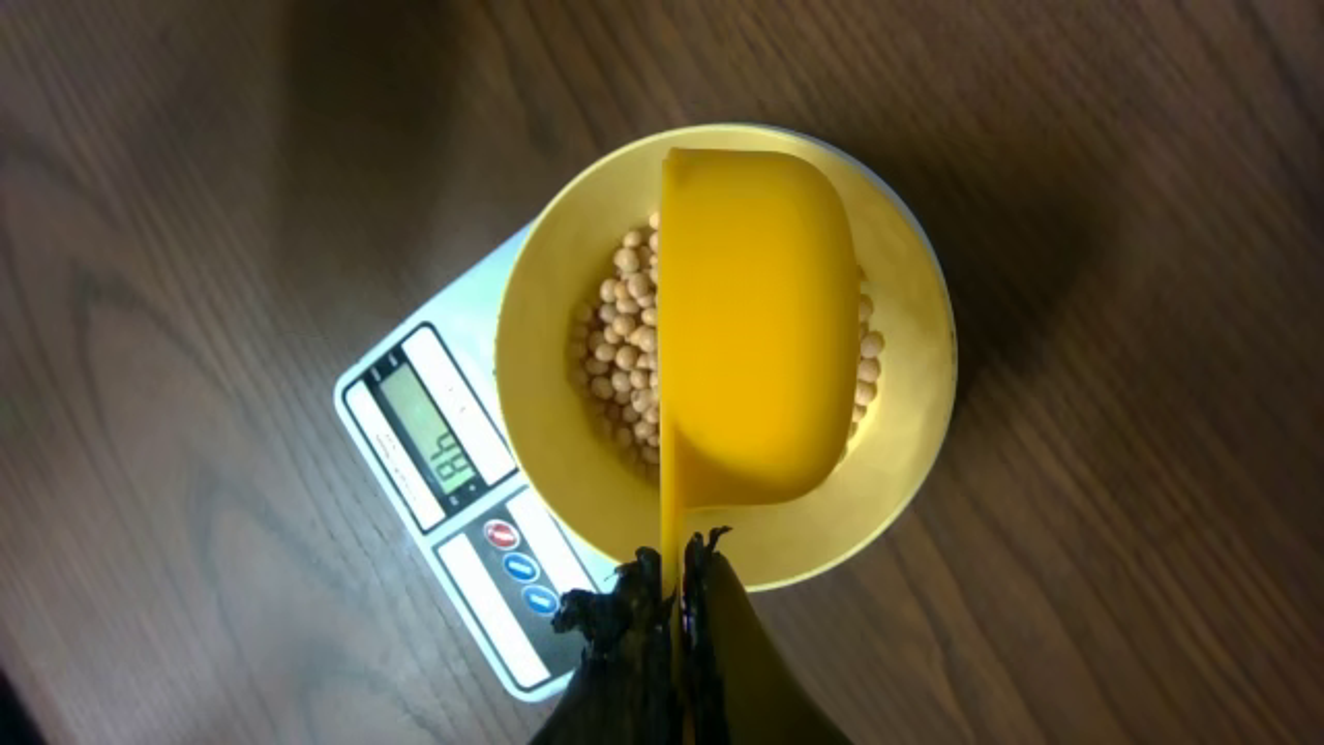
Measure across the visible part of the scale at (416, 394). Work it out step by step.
Real size ≈ 15.8 cm
Opposite edges: (428, 302), (528, 699)
Apparent size = √((528 - 428)² + (699 - 302)²) = 409 px
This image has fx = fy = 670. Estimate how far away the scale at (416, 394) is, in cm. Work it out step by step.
Depth = focal length × real size / apparent size = 670 × 15.8 / 409 = 25.9 cm
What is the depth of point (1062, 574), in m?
0.23
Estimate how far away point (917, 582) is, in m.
0.24
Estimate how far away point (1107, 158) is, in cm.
22.3
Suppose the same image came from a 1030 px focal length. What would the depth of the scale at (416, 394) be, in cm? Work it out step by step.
Depth = focal length × real size / apparent size = 1030 × 15.8 / 409 = 39.8 cm
